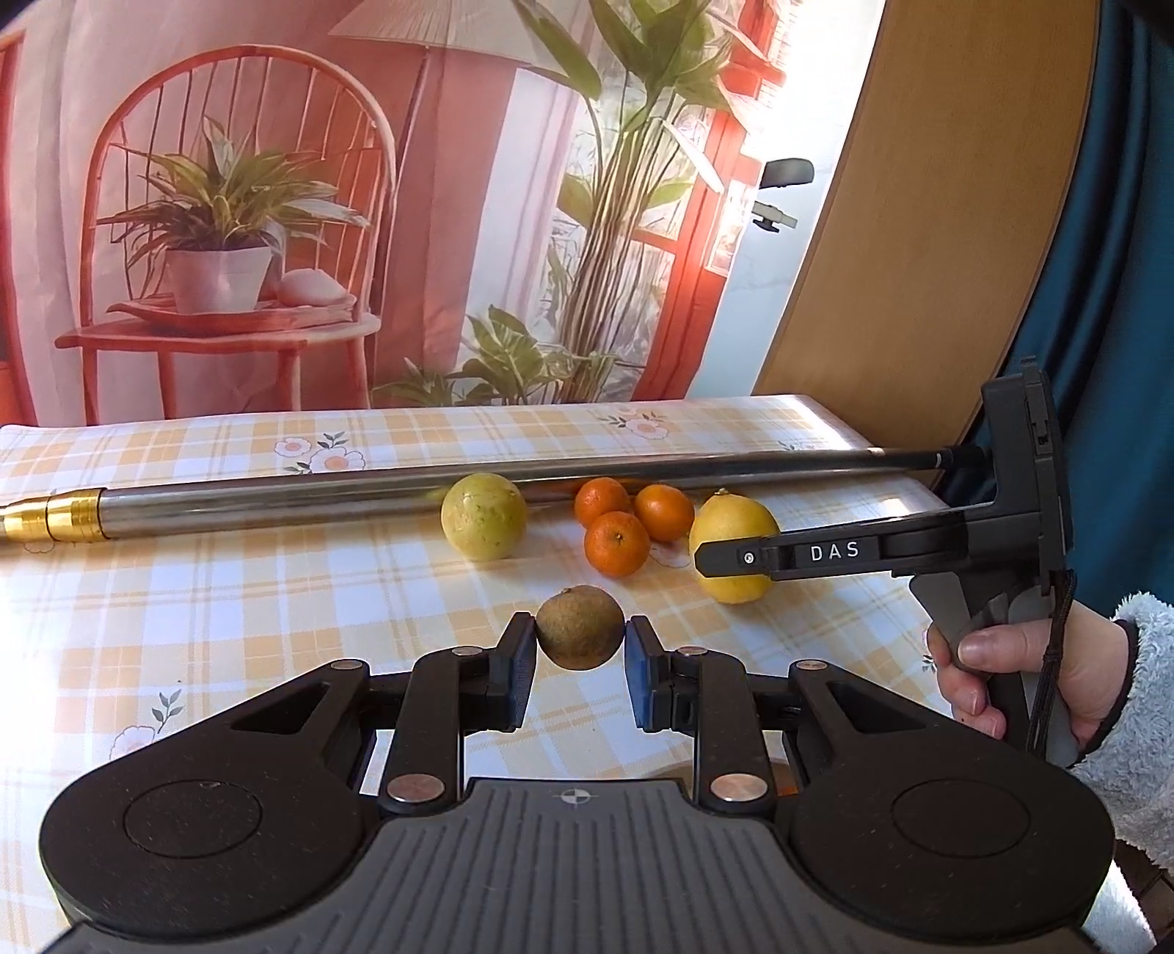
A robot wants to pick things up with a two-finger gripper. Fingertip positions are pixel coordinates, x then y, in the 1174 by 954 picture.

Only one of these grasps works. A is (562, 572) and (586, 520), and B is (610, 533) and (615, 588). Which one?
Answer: B

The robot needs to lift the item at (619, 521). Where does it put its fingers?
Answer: [[561, 551], [661, 567]]

